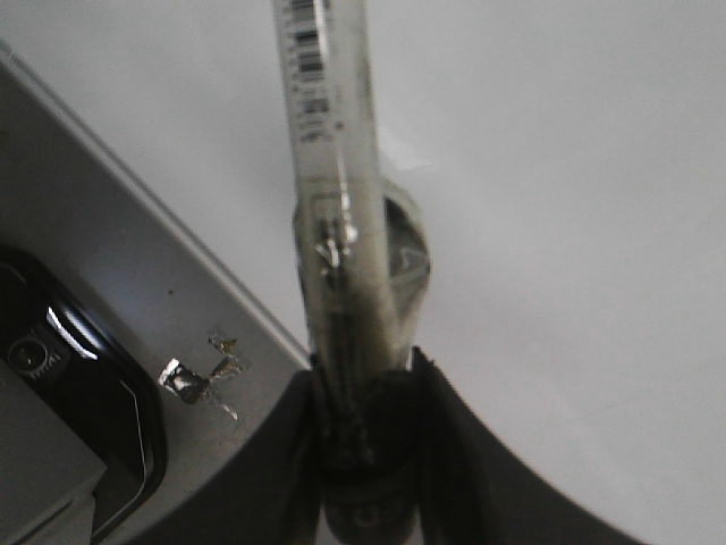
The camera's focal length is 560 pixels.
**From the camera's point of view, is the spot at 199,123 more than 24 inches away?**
no

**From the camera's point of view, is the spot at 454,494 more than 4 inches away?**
no

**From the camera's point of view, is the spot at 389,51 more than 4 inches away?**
yes

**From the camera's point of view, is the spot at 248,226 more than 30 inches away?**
no

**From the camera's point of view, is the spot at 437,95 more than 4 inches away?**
yes

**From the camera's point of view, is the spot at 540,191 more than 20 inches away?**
no

